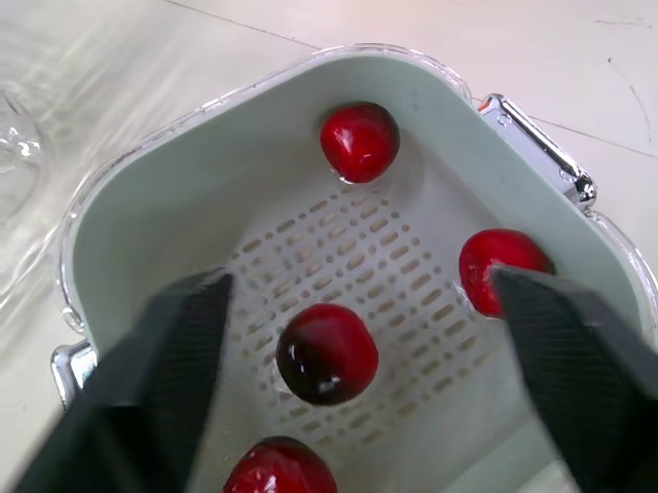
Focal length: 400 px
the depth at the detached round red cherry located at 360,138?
15.7 centimetres.
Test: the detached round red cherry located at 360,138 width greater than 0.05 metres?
Nope.
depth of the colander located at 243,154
16.0 centimetres.
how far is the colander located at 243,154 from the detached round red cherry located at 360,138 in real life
4.7 centimetres.
